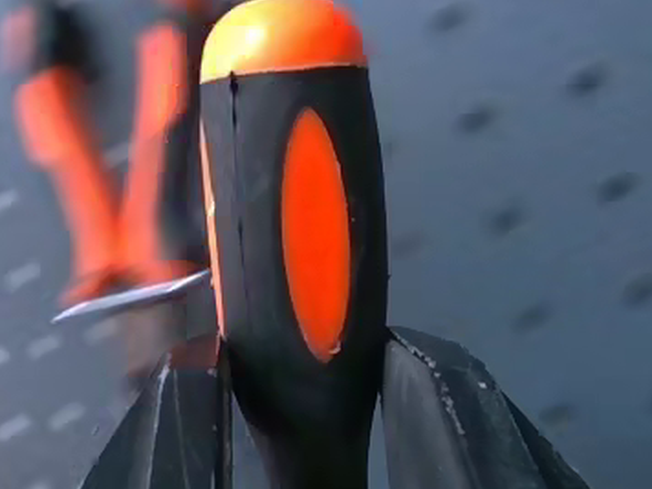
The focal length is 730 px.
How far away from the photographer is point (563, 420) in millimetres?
189

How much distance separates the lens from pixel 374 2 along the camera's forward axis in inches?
7.42

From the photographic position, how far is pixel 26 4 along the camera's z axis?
203mm

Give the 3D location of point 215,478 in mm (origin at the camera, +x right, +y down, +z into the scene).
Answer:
(-11, 23, 68)

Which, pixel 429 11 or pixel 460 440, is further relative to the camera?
pixel 429 11

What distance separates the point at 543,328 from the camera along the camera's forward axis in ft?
0.617

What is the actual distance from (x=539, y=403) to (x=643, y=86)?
0.081 metres

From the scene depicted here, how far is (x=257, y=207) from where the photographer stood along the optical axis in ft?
0.300

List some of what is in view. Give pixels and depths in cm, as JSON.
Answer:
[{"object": "screwdriver", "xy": [292, 271], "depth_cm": 9.2}]

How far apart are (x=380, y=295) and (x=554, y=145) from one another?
102 millimetres

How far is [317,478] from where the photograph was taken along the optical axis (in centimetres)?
9.9

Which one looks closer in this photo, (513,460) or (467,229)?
(513,460)

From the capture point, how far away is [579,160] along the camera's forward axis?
0.597 feet

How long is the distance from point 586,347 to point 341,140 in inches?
4.71

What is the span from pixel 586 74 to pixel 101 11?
0.415ft

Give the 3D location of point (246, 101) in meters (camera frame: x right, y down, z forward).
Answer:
(-0.010, -0.018, 0.090)

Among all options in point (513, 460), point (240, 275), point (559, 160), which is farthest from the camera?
point (559, 160)

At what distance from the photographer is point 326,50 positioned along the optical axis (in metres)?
0.092
